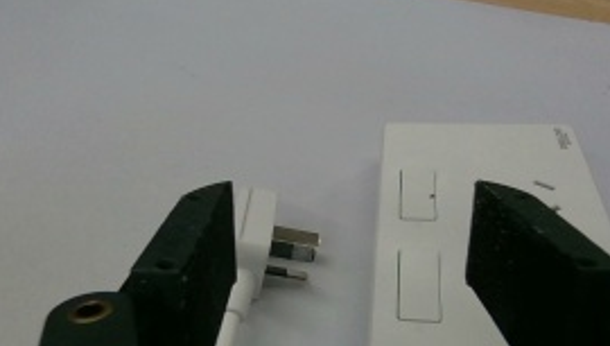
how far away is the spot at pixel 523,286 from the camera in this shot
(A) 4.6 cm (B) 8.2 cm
B
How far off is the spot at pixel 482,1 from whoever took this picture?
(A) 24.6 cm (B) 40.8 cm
B
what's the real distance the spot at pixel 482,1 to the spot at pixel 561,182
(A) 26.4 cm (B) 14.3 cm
A
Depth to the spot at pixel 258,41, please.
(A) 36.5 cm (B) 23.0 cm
A
